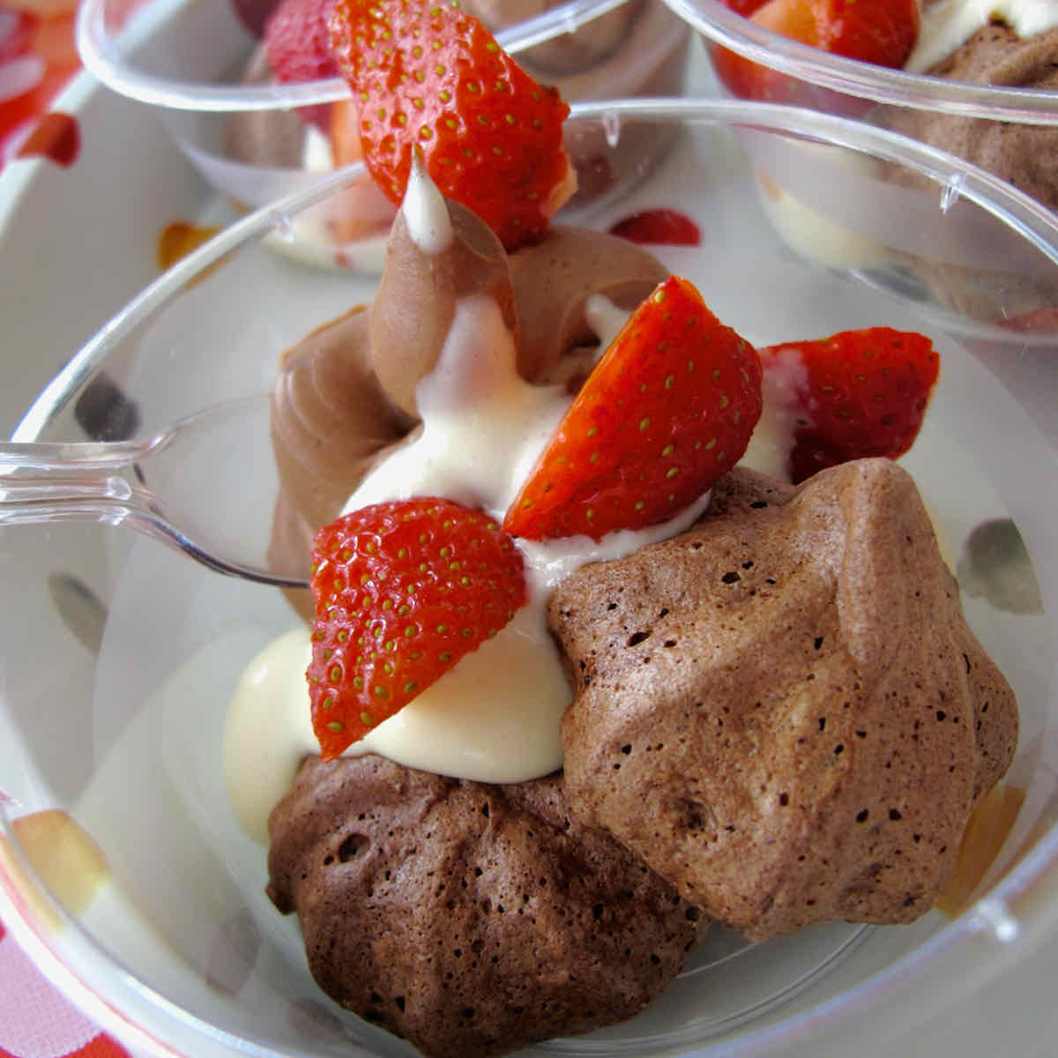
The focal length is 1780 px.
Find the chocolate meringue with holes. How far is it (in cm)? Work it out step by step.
Pixel: (785, 704)
Edges: (718, 485), (857, 920)
Apparent size = √((857 - 718)² + (920 - 485)²) = 457 px
True size ≈ 3.9 cm
Depth = focal length · true size / apparent size = 1780 · 3.9 / 457 = 15.2 cm
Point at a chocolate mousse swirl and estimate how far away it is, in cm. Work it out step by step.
Pixel: (408, 339)
Edges: (279, 460), (608, 234)
Apparent size = √((608 - 279)² + (460 - 234)²) = 399 px
True size ≈ 4.1 cm
Depth = focal length · true size / apparent size = 1780 · 4.1 / 399 = 18.3 cm
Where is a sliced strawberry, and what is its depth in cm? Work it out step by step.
Pixel: (645, 424)
Edges: (544, 539), (728, 327)
Apparent size = √((728 - 544)² + (539 - 327)²) = 281 px
True size ≈ 2.5 cm
Depth = focal length · true size / apparent size = 1780 · 2.5 / 281 = 15.8 cm
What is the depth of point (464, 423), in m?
0.17
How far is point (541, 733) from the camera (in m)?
0.17
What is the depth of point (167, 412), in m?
0.20
